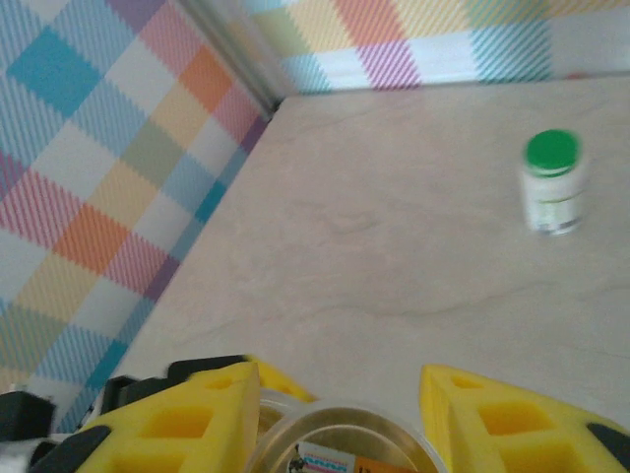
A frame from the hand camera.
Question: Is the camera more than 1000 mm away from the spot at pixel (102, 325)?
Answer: No

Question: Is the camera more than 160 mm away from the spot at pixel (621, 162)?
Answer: Yes

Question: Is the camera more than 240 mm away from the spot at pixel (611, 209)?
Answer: Yes

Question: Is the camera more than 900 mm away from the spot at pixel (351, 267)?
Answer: No

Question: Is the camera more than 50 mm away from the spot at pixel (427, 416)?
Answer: Yes

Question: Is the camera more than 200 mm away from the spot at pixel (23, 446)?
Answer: No

